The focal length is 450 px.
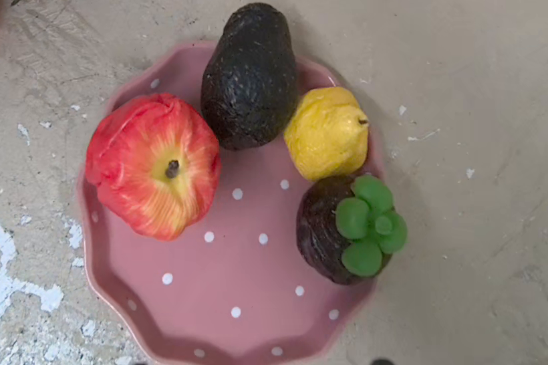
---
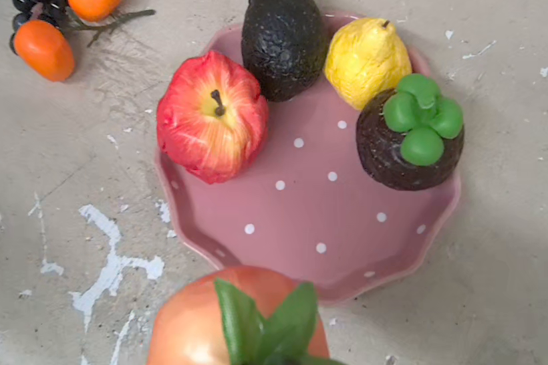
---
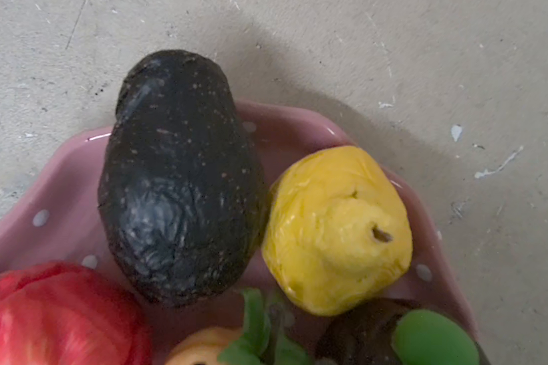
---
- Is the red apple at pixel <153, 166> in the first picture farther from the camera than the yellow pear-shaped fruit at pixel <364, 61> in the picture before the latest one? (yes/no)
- no
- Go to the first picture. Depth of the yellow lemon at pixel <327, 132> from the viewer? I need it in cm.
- 26.2 centimetres
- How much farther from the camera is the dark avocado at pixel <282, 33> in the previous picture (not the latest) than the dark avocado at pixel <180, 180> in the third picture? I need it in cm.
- 14.3 centimetres
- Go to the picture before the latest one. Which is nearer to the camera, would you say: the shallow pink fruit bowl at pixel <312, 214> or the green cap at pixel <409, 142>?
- the green cap
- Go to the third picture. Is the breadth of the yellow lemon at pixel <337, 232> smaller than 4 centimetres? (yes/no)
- no
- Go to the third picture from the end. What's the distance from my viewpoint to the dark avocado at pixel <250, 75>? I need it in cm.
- 24.8 centimetres
